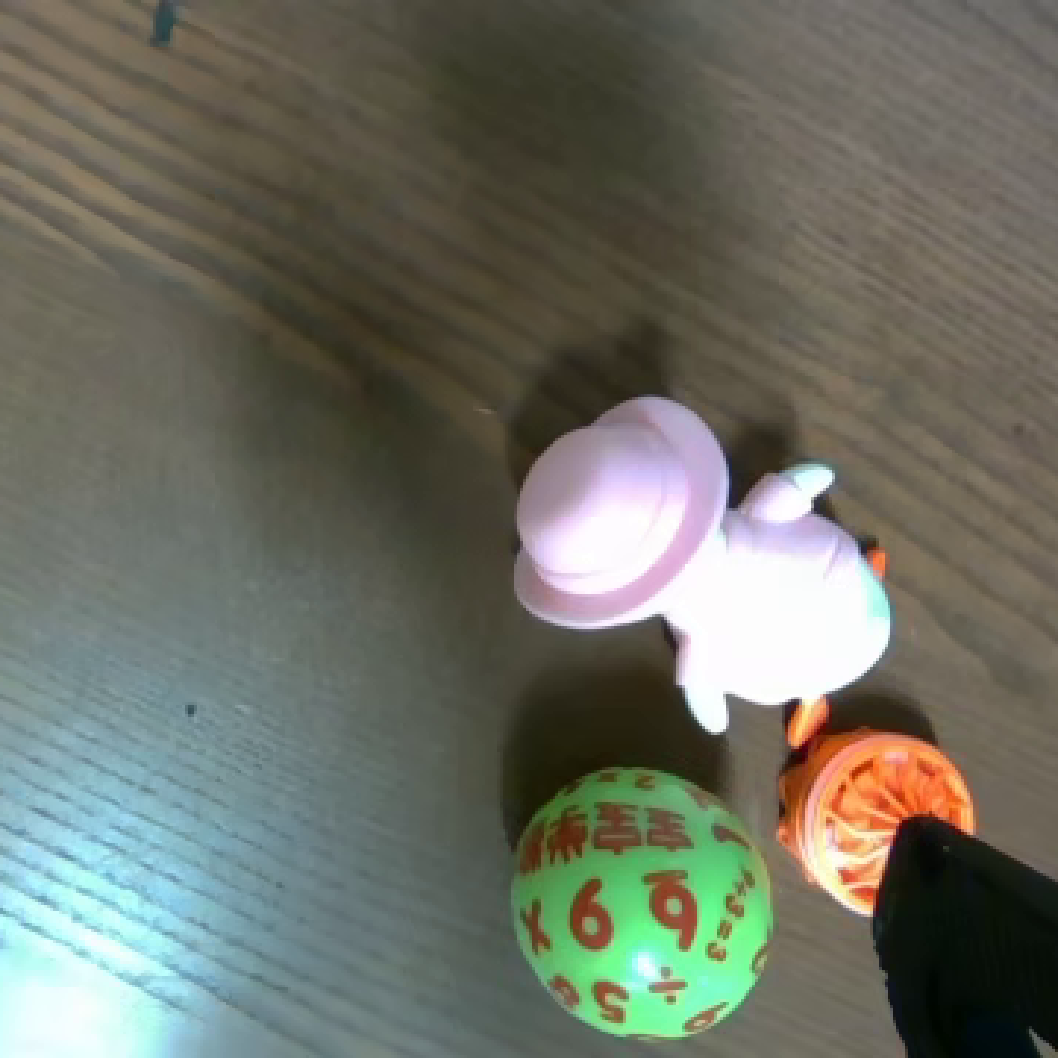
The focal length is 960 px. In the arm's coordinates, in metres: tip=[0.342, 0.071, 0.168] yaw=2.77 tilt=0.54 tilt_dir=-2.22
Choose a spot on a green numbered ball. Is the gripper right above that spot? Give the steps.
Green numbered ball: pixel (642, 871)
Spot straight below the gripper: (302, 686)
Offset right in the image ≈ 0.076 m
Offset up in the image ≈ -0.037 m
Image right, in the arm's axes = (cos(yaw), sin(yaw)) = (cos(2.77), sin(2.77)) = (-0.932, 0.363)
Image up, in the arm's axes = (-sin(yaw), cos(yaw)) = (-0.363, -0.932)
Move = offset right × image right + offset up × image up = 0.076 × (-0.932, 0.363) + (-0.037) × (-0.363, -0.932) = (-0.057, 0.062) m
Target = tip + move = (0.342, 0.071) + (-0.057, 0.062) = (0.285, 0.133) m
Length of the move = √((-0.057)² + 0.062²) = 0.084 m
Lined up (within 0.02 m)? 0.084 ≥ 0.02, so no
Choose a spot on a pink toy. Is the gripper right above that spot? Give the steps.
Pink toy: pixel (759, 577)
Spot straight below the gripper: (302, 686)
Offset right in the image ≈ 0.116 m
Offset up in the image ≈ 0.032 m
Image right, in the arm's axes = (cos(yaw), sin(yaw)) = (cos(2.77), sin(2.77)) = (-0.932, 0.363)
Image up, in the arm's axes = (-sin(yaw), cos(yaw)) = (-0.363, -0.932)
Move = offset right × image right + offset up × image up = 0.116 × (-0.932, 0.363) + 0.032 × (-0.363, -0.932) = (-0.120, 0.012) m
Target = tip + move = (0.342, 0.071) + (-0.120, 0.012) = (0.222, 0.083) m
Length of the move = √((-0.120)² + 0.012²) = 0.121 m
Lined up (within 0.02 m)? 0.121 ≥ 0.02, so no
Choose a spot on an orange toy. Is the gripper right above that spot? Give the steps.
Orange toy: pixel (877, 777)
Spot straight below the gripper: (302, 686)
Offset right in the image ≈ 0.162 m
Offset up in the image ≈ -0.025 m
Image right, in the arm's axes = (cos(yaw), sin(yaw)) = (cos(2.77), sin(2.77)) = (-0.932, 0.363)
Image up, in the arm's axes = (-sin(yaw), cos(yaw)) = (-0.363, -0.932)
Move = offset right × image right + offset up × image up = 0.162 × (-0.932, 0.363) + (-0.025) × (-0.363, -0.932) = (-0.142, 0.082) m
Target = tip + move = (0.342, 0.071) + (-0.142, 0.082) = (0.200, 0.153) m
Length of the move = √((-0.142)² + 0.082²) = 0.164 m
Lined up (within 0.02 m)? 0.164 ≥ 0.02, so no
